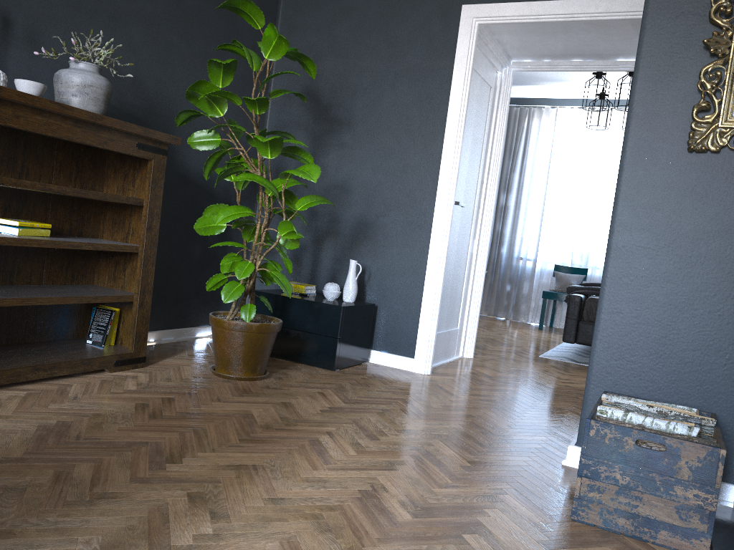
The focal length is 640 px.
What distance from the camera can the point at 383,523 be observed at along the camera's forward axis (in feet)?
5.84

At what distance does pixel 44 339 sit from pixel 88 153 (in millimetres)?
946

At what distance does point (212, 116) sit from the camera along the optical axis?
3243 mm

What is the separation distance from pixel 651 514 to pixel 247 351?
1.98 metres

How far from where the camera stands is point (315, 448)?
7.66ft

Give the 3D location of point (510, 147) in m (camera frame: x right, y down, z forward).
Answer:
(1.88, -1.82, 8.36)

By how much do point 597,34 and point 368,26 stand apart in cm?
145

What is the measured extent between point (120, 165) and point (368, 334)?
1773 mm

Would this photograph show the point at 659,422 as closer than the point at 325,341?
Yes

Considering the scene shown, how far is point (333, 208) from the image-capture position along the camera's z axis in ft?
14.1

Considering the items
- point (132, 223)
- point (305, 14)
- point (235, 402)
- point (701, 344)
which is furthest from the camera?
point (305, 14)

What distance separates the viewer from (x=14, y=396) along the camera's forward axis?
2.49 metres

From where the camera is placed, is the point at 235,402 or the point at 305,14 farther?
the point at 305,14

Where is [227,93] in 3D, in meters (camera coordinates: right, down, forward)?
(-0.68, -0.94, 3.12)

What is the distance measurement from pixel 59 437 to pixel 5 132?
1.47 m

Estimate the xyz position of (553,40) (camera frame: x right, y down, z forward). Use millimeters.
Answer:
(1210, -1593, 4135)

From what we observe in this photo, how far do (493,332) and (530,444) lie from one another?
4.00 metres

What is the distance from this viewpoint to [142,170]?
3.18 m

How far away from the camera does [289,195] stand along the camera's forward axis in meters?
3.37

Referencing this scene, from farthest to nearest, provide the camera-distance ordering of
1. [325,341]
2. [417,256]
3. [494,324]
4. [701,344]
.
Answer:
[494,324] > [417,256] > [325,341] > [701,344]

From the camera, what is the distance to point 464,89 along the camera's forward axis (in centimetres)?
387

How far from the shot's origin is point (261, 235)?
10.8 feet
